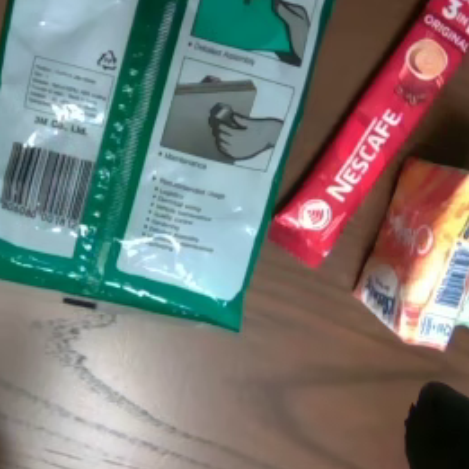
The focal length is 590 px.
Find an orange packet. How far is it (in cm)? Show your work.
Pixel: (450, 207)
Edge pixels: (399, 334), (463, 171)
Size in pixels = √((463 - 399)² + (334 - 171)²) = 175 px
Physical size ≈ 7.1 cm
Distance from the camera = focal length × physical size / size in pixels = 590 × 7.1 / 175 = 23.9 cm
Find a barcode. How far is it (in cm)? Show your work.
Pixel: (45, 173)
Edge pixels: (6, 174), (84, 195)
Size in pixels = √((84 - 6)² + (195 - 174)²) = 81 px
Physical size ≈ 3.5 cm
Distance from the camera = focal length × physical size / size in pixels = 590 × 3.5 / 81 = 25.5 cm
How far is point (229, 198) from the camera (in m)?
0.258
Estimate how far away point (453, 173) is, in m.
0.237
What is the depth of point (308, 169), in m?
0.274
